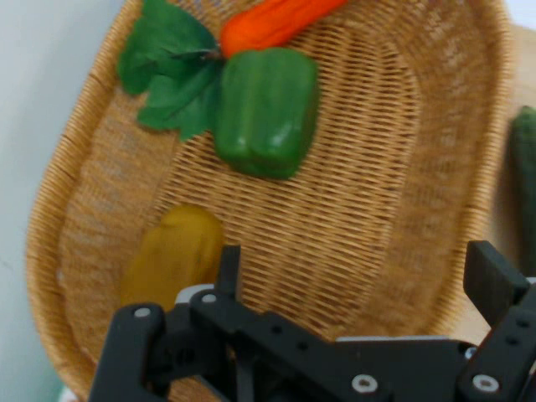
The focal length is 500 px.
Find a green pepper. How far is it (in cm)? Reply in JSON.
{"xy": [270, 92], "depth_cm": 31.9}
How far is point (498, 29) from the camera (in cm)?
30.3
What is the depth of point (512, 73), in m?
0.290
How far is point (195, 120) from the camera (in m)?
0.391
